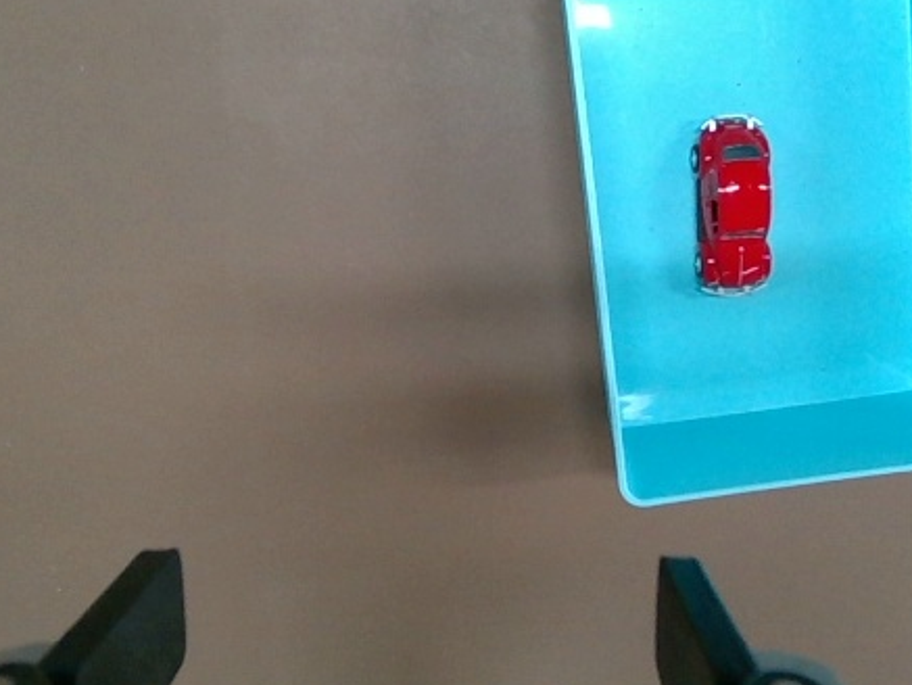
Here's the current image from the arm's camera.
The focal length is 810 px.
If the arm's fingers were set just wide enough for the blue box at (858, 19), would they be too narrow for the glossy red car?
no

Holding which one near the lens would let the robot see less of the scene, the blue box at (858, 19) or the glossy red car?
the blue box

